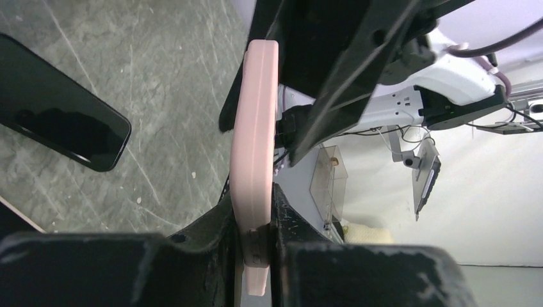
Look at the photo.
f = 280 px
Query: The spot at pixel (486, 262) — depth (centimetres)? A rough figure will do.
Result: 209 cm
Query: which one is more distant the spot at pixel (247, 244) or the spot at pixel (57, 106)
Result: the spot at pixel (57, 106)
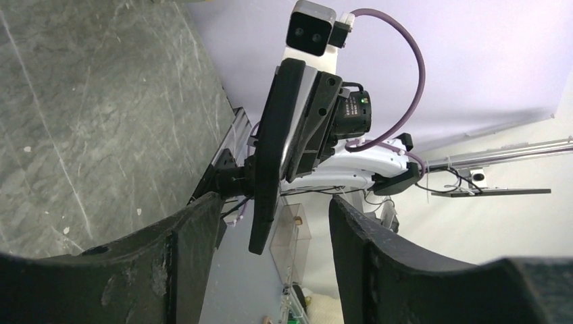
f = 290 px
Query: The spot at pixel (242, 49) — depth (centimetres)? A rough figure will do.
Result: 75 cm
Query: which one is more distant the spot at pixel (316, 207) or the spot at pixel (168, 152)
Result: the spot at pixel (316, 207)
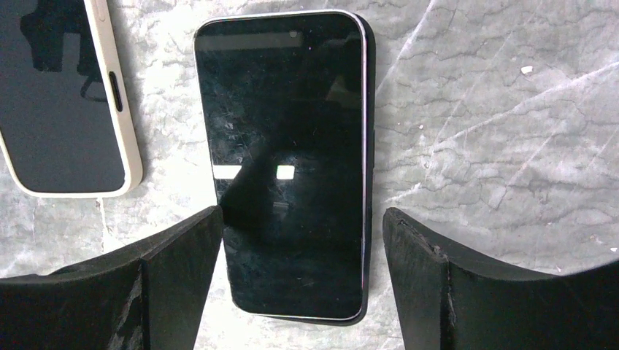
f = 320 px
Query: The spot at pixel (71, 193) — depth (centimetres)? A rough figure will do.
Result: 17 cm
